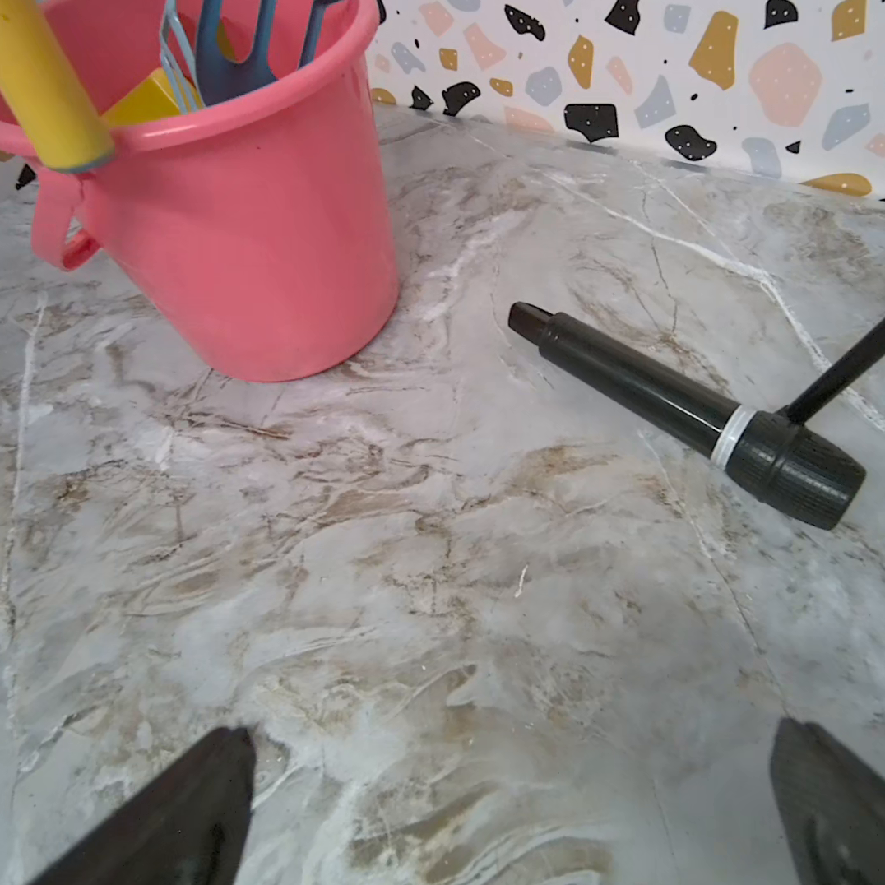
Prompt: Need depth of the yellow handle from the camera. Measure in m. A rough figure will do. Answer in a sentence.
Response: The yellow handle is at a depth of 0.19 m.

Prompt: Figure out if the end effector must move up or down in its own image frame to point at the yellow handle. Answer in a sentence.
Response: To aim directly at the yellow handle, the end effector must shift, in its own camera frame, up.

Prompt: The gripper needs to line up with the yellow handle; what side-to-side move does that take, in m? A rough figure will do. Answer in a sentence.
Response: Laterally, the yellow handle lies away from the gripper tips by 0.18 m left.

